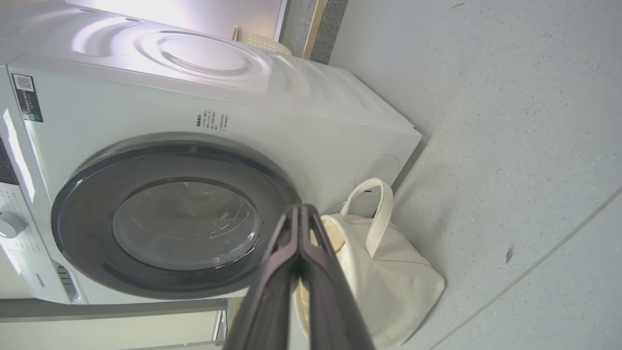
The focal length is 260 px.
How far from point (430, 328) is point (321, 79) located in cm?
62.0

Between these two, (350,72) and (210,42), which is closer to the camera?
(210,42)

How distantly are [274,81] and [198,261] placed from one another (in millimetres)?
476

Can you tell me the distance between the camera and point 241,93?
43.4 cm

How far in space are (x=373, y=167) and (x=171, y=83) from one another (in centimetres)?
42.6

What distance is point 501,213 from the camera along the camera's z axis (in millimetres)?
444

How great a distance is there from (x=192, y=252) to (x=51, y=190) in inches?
12.72

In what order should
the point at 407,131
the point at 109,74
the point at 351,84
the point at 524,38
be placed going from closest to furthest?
the point at 109,74 → the point at 524,38 → the point at 407,131 → the point at 351,84

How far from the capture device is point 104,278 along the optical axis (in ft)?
1.740

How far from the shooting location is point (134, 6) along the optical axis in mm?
988

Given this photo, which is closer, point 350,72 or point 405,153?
point 405,153

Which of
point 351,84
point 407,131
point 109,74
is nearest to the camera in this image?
point 109,74

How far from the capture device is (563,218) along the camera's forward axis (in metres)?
0.365

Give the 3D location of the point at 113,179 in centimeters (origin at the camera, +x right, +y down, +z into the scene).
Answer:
(-32.0, 0.8, 40.9)

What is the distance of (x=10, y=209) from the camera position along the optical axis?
402mm

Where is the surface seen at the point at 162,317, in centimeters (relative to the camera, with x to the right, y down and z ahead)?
(-125.1, 120.1, 213.0)

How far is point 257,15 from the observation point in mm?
1149

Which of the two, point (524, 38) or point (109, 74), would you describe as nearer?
point (109, 74)

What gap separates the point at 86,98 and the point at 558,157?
0.676 meters

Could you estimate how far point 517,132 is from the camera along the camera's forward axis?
432mm

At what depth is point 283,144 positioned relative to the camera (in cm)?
49.2

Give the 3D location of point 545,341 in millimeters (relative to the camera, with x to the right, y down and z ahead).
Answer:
(332, 236, 366)

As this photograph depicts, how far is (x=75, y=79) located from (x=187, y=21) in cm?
92.4
